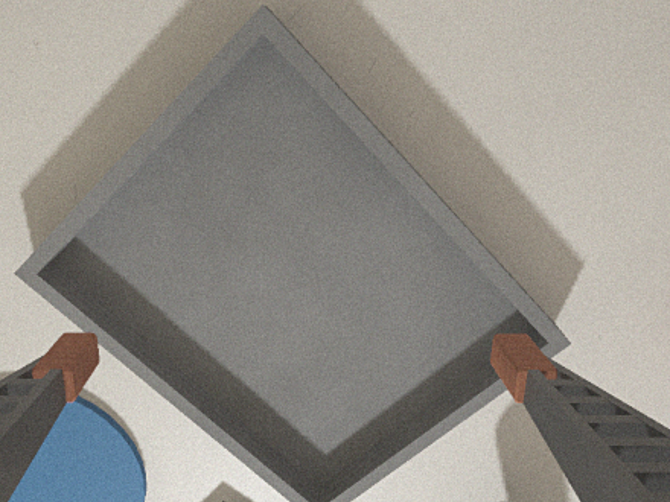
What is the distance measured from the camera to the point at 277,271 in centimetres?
21.9

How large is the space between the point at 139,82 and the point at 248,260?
0.072m

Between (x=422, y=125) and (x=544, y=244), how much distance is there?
0.207 feet

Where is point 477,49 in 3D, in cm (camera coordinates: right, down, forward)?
(4.6, -6.5, 19.7)

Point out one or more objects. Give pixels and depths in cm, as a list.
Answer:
- tray [287,277]: 22.0 cm
- coaster [73,490]: 25.1 cm

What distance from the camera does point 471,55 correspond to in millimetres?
198

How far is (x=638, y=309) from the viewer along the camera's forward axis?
0.231 m

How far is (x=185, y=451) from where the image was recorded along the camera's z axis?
24.9 centimetres

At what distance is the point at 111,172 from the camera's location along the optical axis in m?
0.191

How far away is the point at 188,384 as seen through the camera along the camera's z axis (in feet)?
0.753

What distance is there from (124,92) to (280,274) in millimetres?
83

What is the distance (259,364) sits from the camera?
0.762ft

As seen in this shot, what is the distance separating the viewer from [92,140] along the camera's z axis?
0.667 feet

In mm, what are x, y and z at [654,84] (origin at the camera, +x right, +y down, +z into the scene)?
(104, -54, 203)
